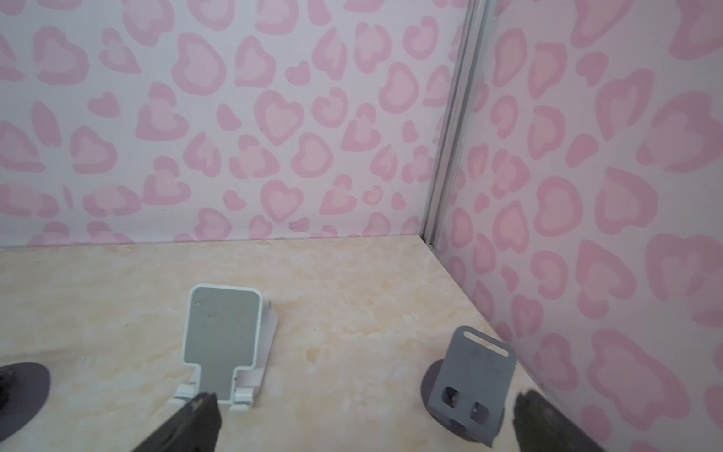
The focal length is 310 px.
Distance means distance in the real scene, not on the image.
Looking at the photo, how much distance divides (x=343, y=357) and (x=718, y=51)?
41.8cm

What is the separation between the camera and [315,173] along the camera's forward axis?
0.542 m

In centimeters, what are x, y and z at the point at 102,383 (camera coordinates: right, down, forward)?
(-24.0, 13.7, 28.5)

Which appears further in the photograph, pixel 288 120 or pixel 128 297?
pixel 288 120

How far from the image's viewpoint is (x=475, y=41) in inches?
19.04

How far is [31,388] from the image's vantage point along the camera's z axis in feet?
0.891

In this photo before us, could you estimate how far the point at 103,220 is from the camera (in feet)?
1.593

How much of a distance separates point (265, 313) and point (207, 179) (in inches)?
10.09

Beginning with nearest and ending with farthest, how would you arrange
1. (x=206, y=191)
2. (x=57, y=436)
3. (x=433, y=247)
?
1. (x=57, y=436)
2. (x=206, y=191)
3. (x=433, y=247)

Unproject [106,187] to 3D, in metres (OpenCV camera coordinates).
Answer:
(-0.383, -0.053, 0.469)

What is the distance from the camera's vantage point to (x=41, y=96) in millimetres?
408

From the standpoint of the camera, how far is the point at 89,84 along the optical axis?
1.361 ft

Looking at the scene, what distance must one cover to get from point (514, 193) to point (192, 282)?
0.467 metres

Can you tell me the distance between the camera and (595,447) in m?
0.068

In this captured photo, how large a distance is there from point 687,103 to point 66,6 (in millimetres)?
664

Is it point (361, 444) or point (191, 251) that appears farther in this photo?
point (191, 251)

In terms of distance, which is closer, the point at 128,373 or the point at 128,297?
the point at 128,373

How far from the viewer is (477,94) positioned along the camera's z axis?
519mm

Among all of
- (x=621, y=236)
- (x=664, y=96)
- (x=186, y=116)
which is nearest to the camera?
(x=664, y=96)

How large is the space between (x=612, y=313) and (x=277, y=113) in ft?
1.634

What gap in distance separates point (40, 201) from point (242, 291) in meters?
0.411

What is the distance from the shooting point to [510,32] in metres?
0.450

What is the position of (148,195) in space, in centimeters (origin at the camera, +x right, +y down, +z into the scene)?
(-33.4, -4.4, 48.8)
